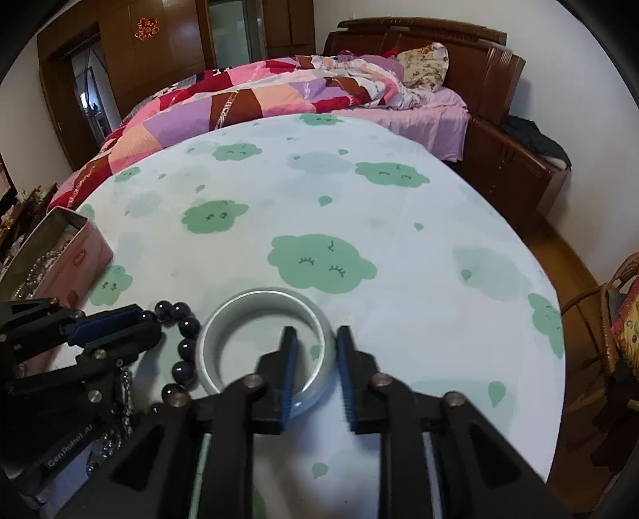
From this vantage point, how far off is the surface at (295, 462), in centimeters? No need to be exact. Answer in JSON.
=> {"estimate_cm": 9}
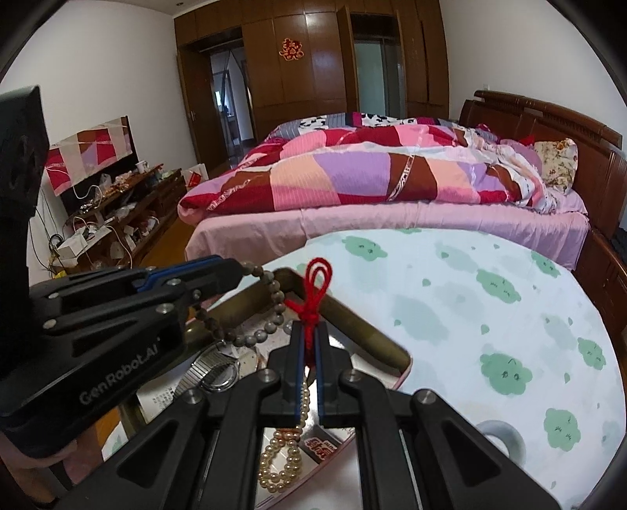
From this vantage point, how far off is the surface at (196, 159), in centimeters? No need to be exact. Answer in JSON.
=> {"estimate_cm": 286}
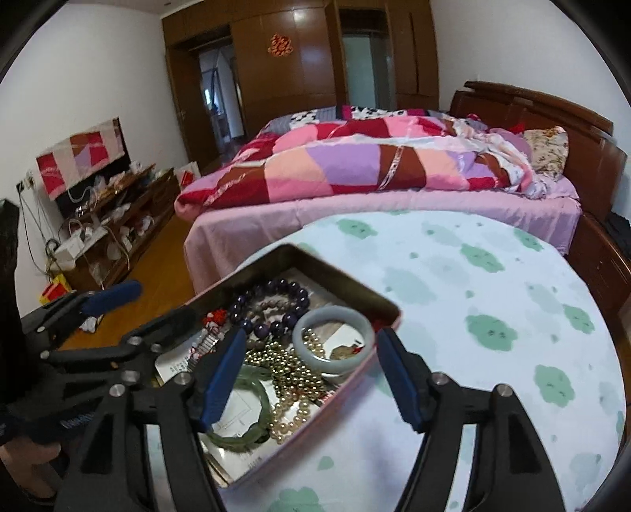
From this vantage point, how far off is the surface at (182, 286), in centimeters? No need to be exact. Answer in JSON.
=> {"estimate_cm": 121}
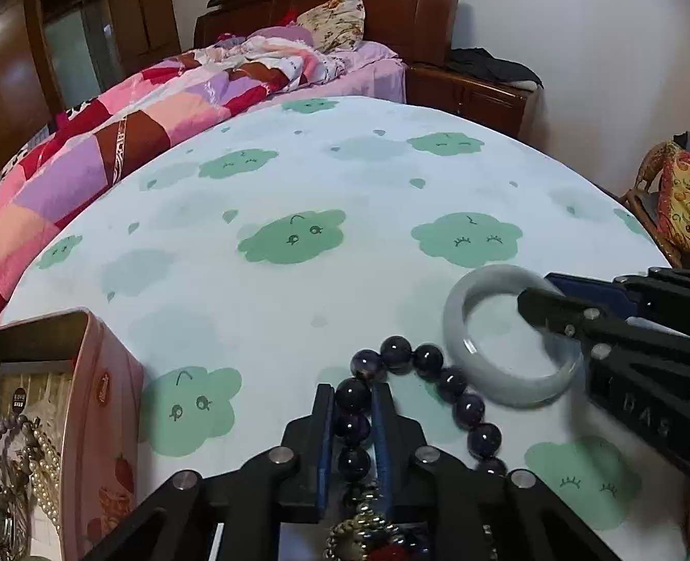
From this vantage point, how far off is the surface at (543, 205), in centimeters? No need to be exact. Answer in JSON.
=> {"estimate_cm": 20}
